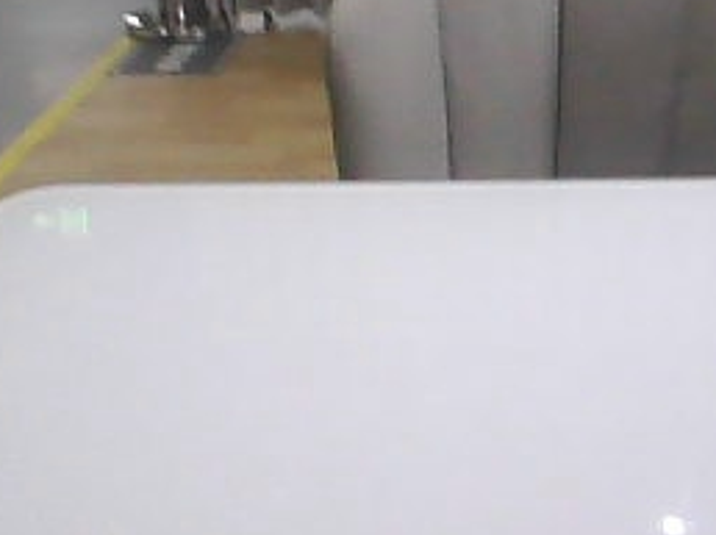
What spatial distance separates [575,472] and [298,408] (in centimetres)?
14.5

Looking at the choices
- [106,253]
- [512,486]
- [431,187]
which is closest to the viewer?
[512,486]

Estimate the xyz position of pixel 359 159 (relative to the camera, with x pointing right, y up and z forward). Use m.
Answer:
(0.002, 0.101, 1.284)

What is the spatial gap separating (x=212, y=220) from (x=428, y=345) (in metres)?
0.219

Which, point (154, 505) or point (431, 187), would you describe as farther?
point (431, 187)

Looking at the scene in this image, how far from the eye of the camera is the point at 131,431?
0.659m

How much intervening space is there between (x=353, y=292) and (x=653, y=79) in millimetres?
633

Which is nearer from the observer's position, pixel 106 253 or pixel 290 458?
pixel 290 458

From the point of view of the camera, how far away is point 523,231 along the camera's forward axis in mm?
854

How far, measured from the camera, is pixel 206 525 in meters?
0.589

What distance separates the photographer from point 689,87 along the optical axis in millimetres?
1293

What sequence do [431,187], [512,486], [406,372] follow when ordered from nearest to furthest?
[512,486], [406,372], [431,187]

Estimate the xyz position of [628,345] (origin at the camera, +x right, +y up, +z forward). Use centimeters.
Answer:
(14.4, -4.1, 71.5)

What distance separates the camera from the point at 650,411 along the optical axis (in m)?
0.654

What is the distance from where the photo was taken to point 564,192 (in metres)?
0.907

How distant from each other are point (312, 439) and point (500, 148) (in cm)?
74.9

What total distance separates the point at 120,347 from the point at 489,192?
0.294 m

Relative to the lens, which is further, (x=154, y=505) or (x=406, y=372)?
(x=406, y=372)

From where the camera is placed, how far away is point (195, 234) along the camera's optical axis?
86.9cm

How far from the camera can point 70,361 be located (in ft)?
2.367

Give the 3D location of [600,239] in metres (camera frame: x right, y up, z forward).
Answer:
(0.150, 0.017, 0.836)

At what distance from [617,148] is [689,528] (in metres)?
0.818

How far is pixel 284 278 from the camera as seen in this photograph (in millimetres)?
807
